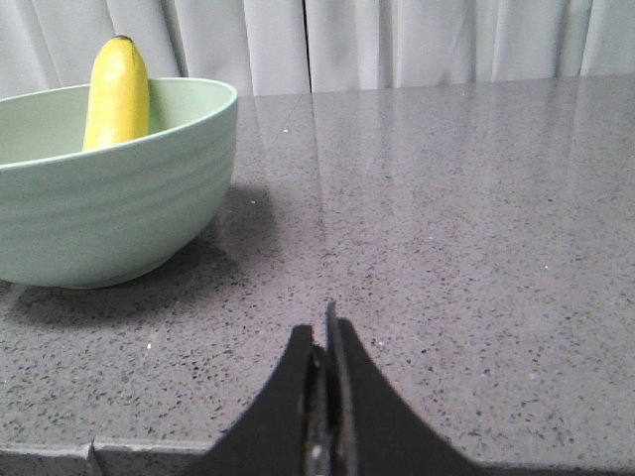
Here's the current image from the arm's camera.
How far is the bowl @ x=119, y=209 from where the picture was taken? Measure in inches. 9.3
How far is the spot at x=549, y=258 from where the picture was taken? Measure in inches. 11.3
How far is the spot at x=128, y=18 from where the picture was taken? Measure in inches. 28.4
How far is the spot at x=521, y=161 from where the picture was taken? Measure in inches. 16.8
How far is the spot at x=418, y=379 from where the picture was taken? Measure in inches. 8.3
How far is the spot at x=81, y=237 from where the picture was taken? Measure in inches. 9.3
